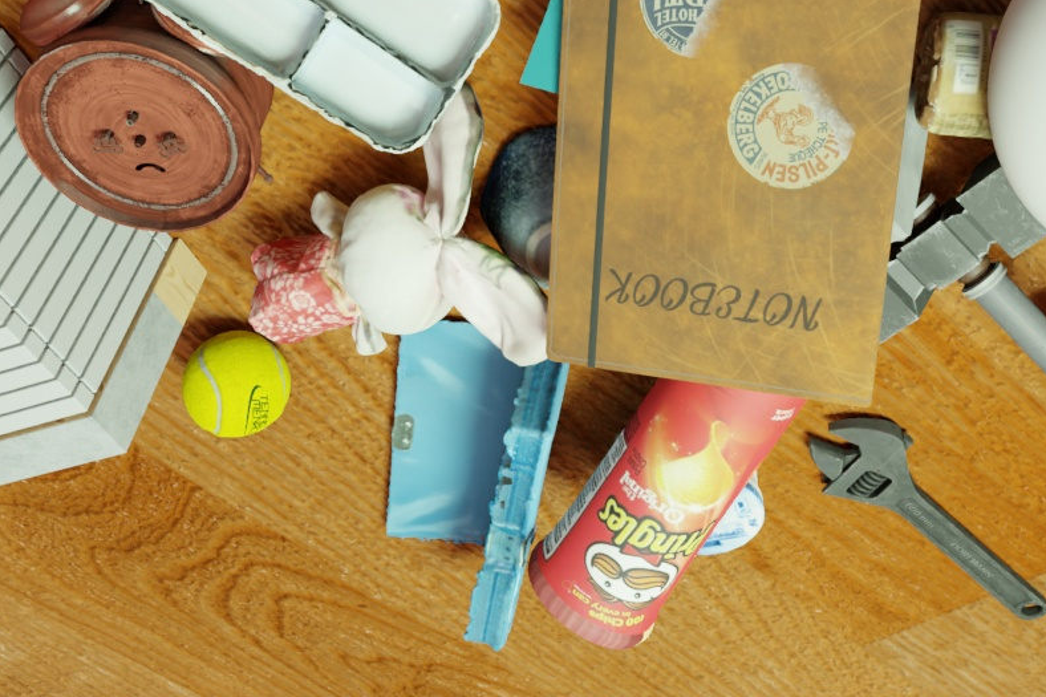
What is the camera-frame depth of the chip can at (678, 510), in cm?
72.0
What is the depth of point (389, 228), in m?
0.630
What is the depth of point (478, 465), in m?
0.750
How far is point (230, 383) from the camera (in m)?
0.731
